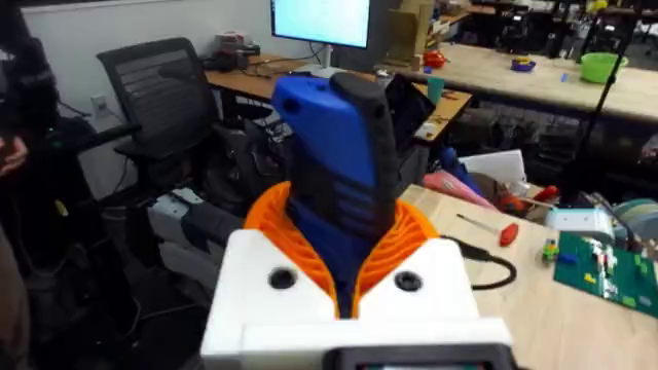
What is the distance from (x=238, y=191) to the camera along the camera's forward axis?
5.122 feet

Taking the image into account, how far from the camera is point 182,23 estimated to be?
2183 millimetres

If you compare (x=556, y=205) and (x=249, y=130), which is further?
(x=249, y=130)

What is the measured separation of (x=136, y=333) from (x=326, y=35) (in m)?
1.558

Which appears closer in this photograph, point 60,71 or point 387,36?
point 60,71

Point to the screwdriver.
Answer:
(339, 176)

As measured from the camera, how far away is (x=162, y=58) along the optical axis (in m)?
1.679

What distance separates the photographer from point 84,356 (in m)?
1.444

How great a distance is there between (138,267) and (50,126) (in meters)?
0.997

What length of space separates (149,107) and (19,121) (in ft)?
2.222

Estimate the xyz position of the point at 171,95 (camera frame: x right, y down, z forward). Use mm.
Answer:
(-739, -386, 1711)

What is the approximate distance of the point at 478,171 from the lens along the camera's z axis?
1076 millimetres

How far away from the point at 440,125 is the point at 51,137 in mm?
1288

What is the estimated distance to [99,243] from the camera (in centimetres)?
122.6

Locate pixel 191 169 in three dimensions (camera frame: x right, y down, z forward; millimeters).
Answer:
(-607, -45, 1612)

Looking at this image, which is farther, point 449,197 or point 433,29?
point 433,29

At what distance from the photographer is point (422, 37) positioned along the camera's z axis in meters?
2.194

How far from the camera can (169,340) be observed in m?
1.501
